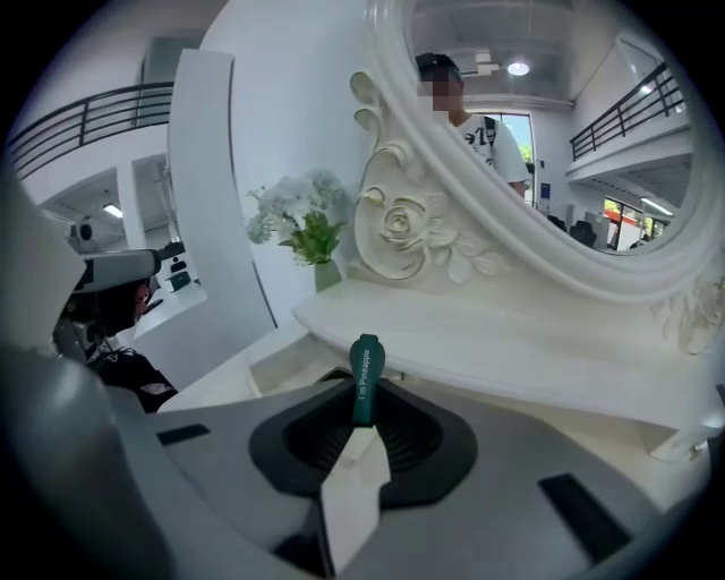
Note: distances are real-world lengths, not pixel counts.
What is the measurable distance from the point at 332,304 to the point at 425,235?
6.13 inches

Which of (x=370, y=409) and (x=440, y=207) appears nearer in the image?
(x=370, y=409)

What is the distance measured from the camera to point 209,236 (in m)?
0.516

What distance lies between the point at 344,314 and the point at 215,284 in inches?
27.32

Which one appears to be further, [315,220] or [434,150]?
[315,220]

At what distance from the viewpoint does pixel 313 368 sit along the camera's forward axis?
9.10 inches

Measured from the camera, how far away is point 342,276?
12.62 inches

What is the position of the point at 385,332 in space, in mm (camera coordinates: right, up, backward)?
(22, -41, -178)

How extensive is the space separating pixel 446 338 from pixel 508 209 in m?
0.144

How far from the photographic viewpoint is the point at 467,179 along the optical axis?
0.462 feet

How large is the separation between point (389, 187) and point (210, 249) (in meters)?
0.723

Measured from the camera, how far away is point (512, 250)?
0.146m

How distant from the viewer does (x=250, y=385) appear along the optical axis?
0.136 meters

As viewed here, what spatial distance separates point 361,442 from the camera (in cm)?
13.7

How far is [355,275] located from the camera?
0.303 metres

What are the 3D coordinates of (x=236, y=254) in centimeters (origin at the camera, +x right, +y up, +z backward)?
(-54.8, 16.7, -62.2)

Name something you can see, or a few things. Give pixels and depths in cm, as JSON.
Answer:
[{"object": "green tube", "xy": [366, 370], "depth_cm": 10.3}]

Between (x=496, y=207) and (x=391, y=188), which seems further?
(x=391, y=188)
